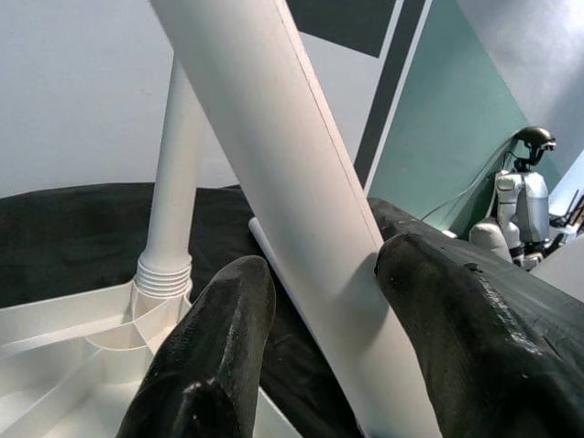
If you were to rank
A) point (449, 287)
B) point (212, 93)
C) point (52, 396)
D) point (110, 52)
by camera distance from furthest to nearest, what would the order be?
point (110, 52) > point (52, 396) > point (212, 93) > point (449, 287)

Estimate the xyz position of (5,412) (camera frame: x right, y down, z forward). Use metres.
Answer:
(-0.166, 0.112, 0.216)

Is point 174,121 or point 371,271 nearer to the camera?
point 371,271

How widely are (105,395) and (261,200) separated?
226 millimetres

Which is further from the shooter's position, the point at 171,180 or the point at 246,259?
the point at 171,180

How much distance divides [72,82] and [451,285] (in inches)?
24.37

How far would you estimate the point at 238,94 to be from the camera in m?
0.093

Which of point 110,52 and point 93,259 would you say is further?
point 110,52

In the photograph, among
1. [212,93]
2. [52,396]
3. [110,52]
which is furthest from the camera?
[110,52]

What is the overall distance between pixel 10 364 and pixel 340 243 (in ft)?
0.861

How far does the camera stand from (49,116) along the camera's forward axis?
1.766ft

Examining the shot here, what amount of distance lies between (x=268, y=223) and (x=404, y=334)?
0.161 feet

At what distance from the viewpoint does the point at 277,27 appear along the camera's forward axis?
0.301 ft

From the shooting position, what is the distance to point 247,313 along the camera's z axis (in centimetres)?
7.3

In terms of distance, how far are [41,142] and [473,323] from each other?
0.642 metres

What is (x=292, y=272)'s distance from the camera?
4.03 inches

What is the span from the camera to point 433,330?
0.241 ft

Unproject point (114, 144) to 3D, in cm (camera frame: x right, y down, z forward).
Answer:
(-29.0, -12.2, 60.5)

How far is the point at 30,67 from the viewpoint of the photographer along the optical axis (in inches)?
19.75

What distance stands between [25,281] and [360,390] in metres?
0.353

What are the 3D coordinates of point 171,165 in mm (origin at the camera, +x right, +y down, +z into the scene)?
(-100, -45, 310)

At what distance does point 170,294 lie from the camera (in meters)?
0.334

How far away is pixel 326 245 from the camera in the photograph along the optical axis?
0.097 meters
